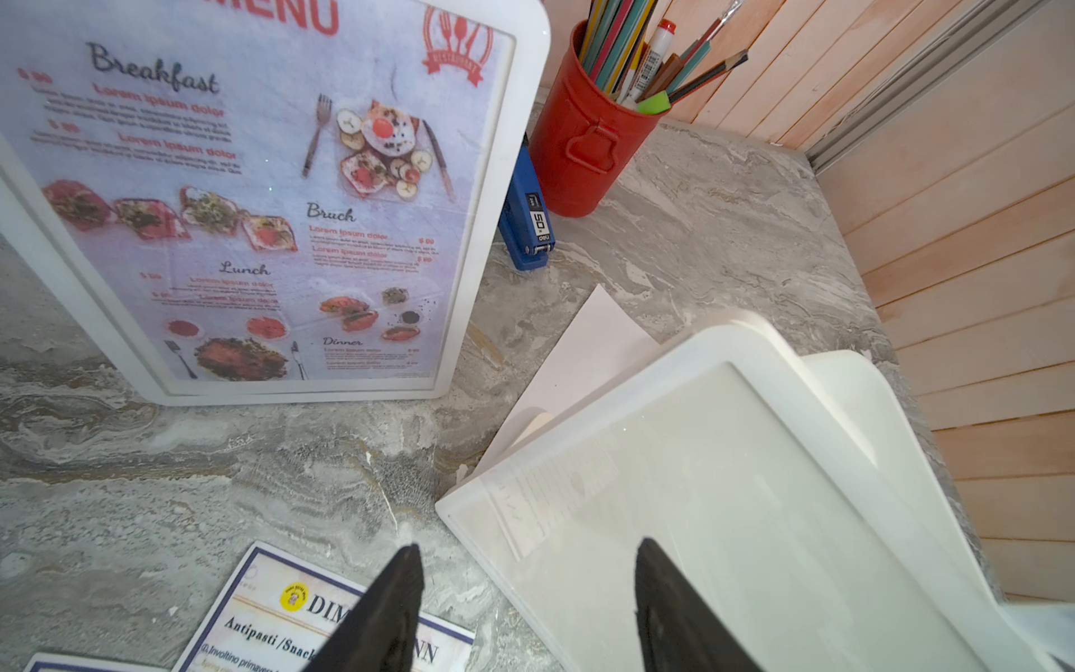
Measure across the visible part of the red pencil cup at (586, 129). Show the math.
Real span ≈ 8.1 cm
Endpoints: (546, 100), (628, 160)
Span in pixels = sqrt((628 - 546)^2 + (160 - 100)^2) = 102 px
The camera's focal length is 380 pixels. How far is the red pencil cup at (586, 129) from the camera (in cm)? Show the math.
Depth = focal length * real span / span in pixels = 380 * 8.1 / 102 = 30.2 cm
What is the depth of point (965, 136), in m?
0.492
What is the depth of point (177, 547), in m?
0.197
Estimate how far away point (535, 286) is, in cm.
33.1
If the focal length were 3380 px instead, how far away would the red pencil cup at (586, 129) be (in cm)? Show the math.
Depth = focal length * real span / span in pixels = 3380 * 8.1 / 102 = 268.4 cm
